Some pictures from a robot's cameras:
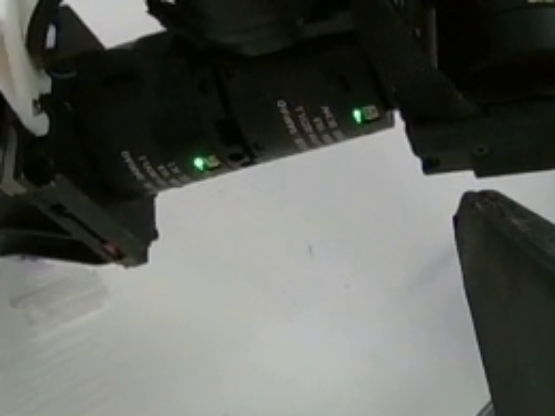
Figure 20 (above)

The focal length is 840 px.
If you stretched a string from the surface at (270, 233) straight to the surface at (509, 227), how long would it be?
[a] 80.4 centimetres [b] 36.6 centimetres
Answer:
[b] 36.6 centimetres
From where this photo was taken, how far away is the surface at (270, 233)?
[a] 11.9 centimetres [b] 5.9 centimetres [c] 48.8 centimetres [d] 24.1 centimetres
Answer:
[c] 48.8 centimetres
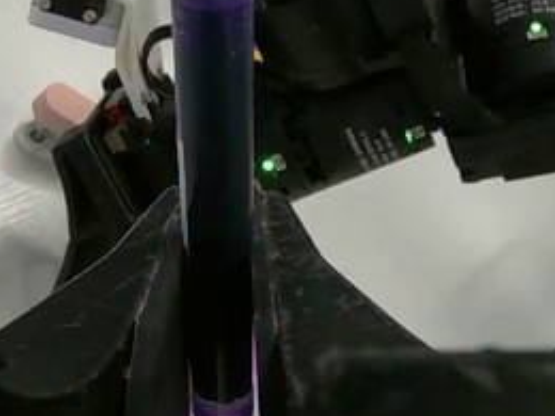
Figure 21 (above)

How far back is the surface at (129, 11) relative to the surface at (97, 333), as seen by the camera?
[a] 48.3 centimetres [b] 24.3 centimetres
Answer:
[b] 24.3 centimetres
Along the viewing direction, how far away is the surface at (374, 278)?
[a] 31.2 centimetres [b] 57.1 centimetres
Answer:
[b] 57.1 centimetres
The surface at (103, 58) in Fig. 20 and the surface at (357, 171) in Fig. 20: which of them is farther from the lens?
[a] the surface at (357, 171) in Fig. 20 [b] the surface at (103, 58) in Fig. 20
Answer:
[a] the surface at (357, 171) in Fig. 20
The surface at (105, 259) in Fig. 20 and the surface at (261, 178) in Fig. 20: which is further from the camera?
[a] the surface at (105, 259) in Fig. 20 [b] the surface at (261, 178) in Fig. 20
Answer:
[b] the surface at (261, 178) in Fig. 20
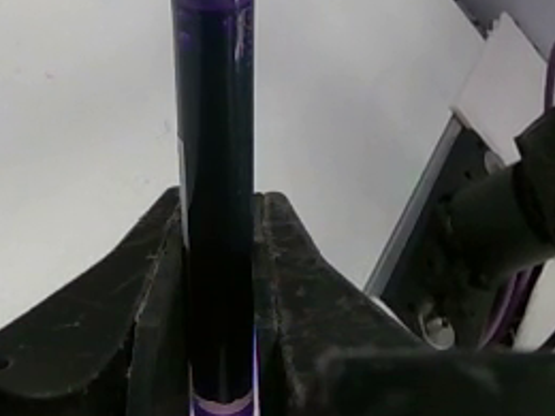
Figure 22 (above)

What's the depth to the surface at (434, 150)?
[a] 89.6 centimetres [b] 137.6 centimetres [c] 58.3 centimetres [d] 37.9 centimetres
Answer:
[c] 58.3 centimetres
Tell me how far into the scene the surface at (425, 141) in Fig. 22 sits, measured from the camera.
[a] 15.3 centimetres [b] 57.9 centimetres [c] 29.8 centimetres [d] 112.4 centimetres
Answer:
[b] 57.9 centimetres
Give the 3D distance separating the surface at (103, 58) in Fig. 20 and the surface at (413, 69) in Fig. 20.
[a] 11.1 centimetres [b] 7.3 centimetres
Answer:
[a] 11.1 centimetres
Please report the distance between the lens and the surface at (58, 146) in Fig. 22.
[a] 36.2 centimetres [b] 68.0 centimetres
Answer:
[a] 36.2 centimetres
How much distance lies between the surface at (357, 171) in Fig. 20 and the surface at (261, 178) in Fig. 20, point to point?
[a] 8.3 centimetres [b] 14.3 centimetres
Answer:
[a] 8.3 centimetres
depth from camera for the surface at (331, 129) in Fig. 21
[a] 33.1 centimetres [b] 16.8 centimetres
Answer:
[a] 33.1 centimetres
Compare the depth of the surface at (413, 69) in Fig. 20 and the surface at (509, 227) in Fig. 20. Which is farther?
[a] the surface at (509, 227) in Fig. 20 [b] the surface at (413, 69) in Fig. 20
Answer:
[b] the surface at (413, 69) in Fig. 20
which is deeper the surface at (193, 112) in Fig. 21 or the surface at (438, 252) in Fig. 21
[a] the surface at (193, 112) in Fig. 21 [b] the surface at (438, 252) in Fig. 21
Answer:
[b] the surface at (438, 252) in Fig. 21
